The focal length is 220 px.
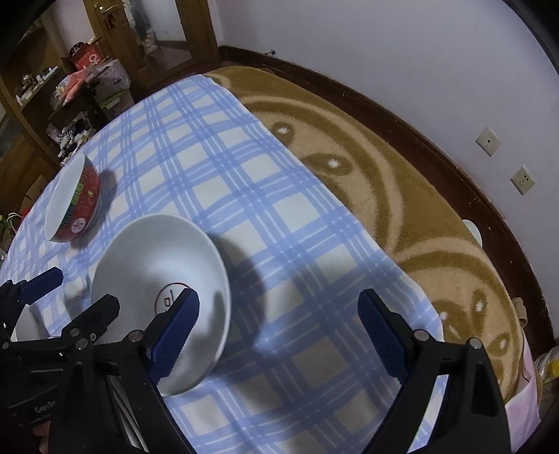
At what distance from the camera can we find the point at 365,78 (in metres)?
0.747

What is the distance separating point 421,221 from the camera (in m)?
0.176

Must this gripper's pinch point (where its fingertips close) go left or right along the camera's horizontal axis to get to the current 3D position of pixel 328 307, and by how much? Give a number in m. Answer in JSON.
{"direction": "right", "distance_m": 0.034}

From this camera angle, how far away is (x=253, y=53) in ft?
3.924

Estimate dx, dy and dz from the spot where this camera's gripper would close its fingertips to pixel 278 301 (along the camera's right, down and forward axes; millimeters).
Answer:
(-2, 12, 15)

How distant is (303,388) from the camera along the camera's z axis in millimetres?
116

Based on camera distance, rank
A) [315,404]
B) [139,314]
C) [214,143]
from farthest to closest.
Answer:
[214,143]
[139,314]
[315,404]

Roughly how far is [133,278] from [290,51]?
1.406m

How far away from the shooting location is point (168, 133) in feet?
0.751

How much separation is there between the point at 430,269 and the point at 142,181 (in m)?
0.300

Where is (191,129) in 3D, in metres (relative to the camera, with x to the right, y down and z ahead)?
(-0.108, -0.127, 0.228)

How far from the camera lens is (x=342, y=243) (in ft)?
0.539

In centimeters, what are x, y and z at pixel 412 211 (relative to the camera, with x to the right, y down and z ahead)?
(13.0, -2.0, 18.2)

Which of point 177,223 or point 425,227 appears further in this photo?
point 425,227

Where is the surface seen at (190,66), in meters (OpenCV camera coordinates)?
(-0.799, -1.488, 1.392)

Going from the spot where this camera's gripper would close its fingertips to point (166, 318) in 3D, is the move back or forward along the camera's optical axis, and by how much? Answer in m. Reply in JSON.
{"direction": "back", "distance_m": 0.049}

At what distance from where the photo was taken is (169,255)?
0.148 m

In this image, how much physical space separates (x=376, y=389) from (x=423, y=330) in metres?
0.085

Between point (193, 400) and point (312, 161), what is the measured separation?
239 millimetres

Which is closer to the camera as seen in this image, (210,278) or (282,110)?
(210,278)

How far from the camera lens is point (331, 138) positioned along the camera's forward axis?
0.224 m

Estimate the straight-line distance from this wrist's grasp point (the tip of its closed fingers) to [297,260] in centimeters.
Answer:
3.4

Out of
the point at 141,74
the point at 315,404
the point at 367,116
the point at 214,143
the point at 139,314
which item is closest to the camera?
the point at 315,404

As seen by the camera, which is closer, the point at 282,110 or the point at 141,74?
the point at 282,110

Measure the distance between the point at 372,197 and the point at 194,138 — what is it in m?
0.203

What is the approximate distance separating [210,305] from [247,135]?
0.179 m

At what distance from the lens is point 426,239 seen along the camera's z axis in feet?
0.549
